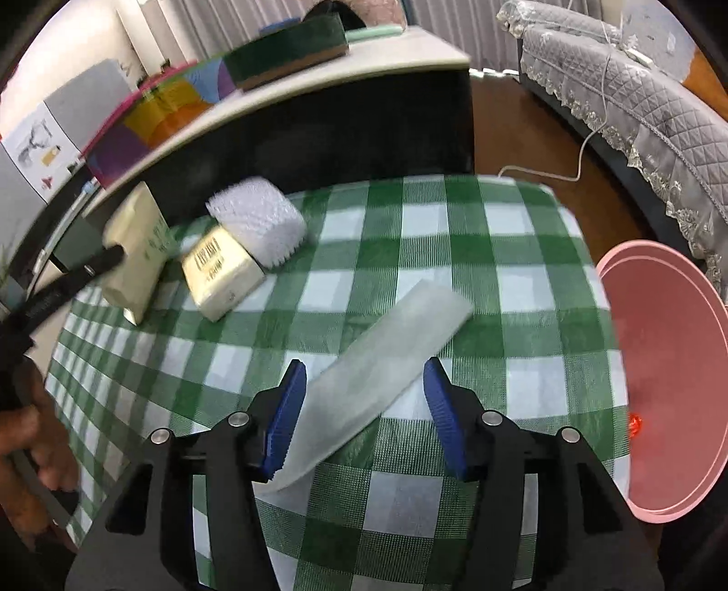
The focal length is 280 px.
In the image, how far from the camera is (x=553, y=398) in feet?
0.341

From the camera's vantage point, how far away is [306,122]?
0.591 feet

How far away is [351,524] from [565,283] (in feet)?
0.559

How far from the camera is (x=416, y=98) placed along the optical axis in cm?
15.5

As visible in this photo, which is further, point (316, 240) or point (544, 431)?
point (316, 240)

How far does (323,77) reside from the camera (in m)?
0.158

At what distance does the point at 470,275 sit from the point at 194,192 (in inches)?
11.02

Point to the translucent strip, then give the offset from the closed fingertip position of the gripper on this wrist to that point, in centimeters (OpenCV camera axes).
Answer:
[387,364], offset (1.1, -0.3, 0.8)

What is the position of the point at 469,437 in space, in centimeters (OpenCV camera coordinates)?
(3.0, 4.0, 6.9)

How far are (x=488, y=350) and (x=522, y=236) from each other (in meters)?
0.083

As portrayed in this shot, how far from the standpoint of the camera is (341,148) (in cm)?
19.8

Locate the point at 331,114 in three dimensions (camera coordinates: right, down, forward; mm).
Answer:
(-24, -135, 173)

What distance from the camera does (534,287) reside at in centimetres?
13.7

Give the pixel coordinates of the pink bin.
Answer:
[674,364]

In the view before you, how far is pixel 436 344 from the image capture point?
137 mm

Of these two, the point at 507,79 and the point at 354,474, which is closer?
the point at 354,474

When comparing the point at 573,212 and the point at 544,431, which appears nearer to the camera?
the point at 544,431

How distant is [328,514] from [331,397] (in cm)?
6.1

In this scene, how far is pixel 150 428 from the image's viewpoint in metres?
0.147
